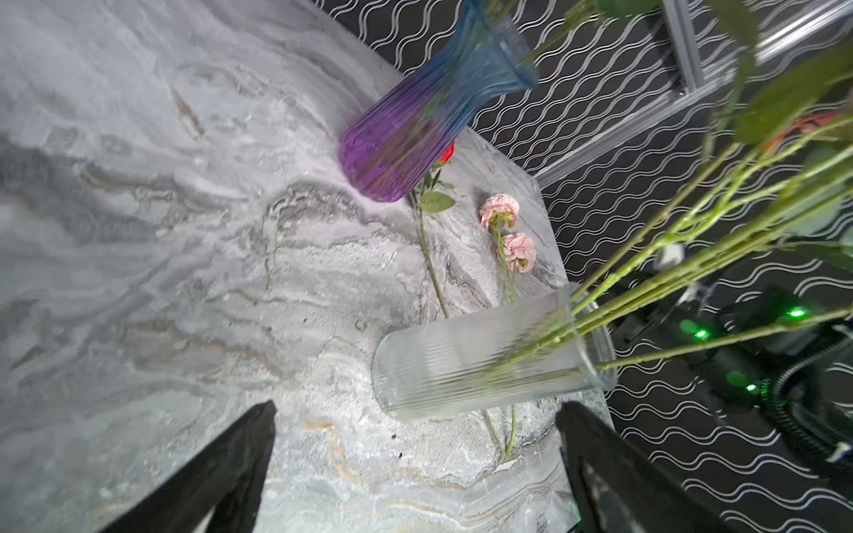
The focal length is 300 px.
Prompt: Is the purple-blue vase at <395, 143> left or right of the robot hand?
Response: Left.

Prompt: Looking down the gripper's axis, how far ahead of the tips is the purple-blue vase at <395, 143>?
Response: Approximately 0.278m.

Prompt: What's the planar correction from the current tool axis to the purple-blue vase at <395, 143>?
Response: 0.021m to the left, 0.039m up.

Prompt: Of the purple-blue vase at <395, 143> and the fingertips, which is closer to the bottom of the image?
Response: The fingertips.

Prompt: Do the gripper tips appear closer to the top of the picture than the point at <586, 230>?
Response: No.

